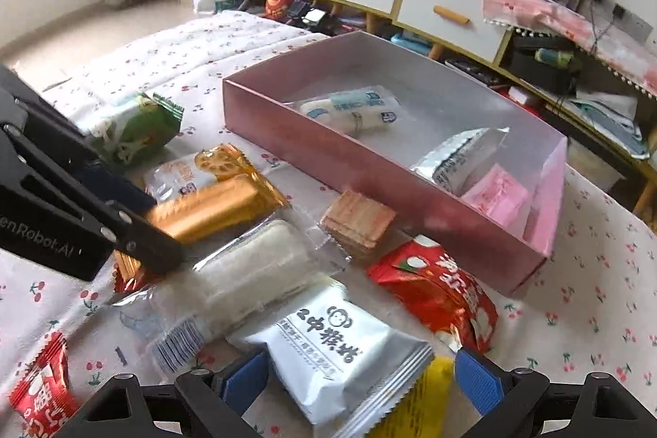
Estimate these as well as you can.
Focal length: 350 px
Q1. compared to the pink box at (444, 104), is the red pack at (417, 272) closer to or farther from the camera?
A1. closer

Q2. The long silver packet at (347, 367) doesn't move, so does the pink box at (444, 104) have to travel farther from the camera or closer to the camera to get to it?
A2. closer

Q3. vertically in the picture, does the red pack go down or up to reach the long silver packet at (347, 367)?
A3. down

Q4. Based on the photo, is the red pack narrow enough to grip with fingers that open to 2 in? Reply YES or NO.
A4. YES

